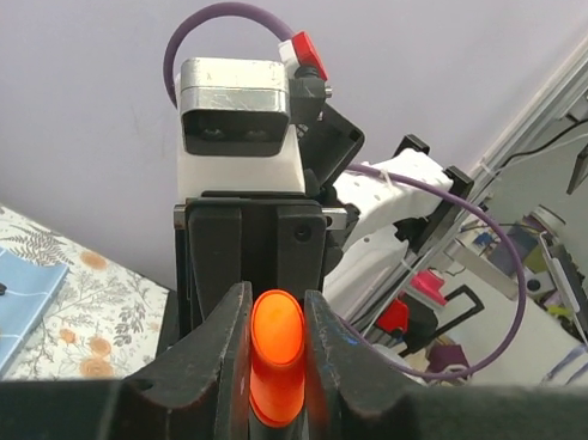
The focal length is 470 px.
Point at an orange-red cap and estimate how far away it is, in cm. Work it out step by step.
Position in the image: (277, 374)
Edge pixels: (277, 289), (277, 426)
Size in the image = 426 - 289 = 137 px
True size: about 3.7 cm
Distance from the camera = focal length * true size / size in the image = 470 * 3.7 / 137 = 12.7 cm
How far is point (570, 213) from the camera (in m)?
2.981
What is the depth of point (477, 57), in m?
0.695
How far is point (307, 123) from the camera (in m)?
0.204
